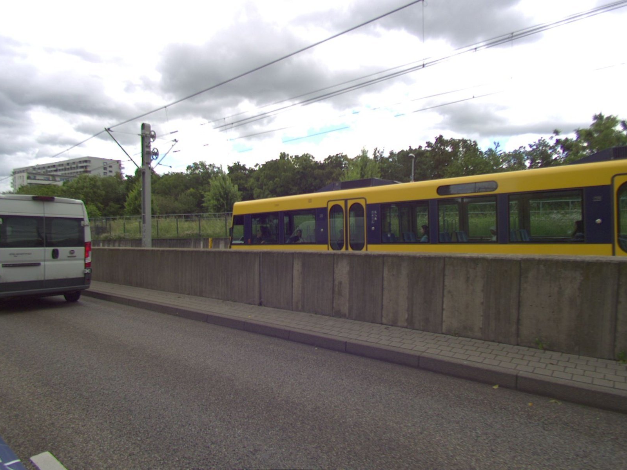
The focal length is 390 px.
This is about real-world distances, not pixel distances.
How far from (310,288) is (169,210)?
61.0 m

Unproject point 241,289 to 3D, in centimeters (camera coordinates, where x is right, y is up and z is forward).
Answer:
(-146, -106, 781)

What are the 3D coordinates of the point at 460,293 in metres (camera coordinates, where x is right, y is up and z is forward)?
(1.90, -0.74, 5.20)

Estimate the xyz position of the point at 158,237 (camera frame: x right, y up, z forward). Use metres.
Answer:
(-11.12, -0.14, 27.42)

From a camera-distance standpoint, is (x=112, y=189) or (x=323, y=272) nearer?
(x=323, y=272)

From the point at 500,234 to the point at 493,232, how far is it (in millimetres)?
662

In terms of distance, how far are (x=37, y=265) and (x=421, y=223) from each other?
9.73 meters

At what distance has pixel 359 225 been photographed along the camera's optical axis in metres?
12.4

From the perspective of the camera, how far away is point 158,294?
9.34 meters

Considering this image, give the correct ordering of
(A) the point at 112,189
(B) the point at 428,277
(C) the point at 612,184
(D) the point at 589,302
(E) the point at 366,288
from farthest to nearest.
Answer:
1. (A) the point at 112,189
2. (C) the point at 612,184
3. (E) the point at 366,288
4. (B) the point at 428,277
5. (D) the point at 589,302

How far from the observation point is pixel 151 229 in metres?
19.1

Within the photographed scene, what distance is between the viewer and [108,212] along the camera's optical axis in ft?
26.5

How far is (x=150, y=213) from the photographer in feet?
62.6

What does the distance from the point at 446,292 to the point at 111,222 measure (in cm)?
674

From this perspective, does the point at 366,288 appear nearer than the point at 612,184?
Yes

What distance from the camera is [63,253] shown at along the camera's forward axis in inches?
287

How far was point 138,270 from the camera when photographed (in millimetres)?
10419

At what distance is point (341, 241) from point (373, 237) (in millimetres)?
2158

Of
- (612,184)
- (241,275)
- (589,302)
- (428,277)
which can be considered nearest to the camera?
(589,302)

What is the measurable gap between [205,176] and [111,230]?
2521 inches

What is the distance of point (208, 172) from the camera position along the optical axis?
242 ft

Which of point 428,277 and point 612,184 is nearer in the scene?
point 428,277

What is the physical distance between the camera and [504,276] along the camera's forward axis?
192 inches
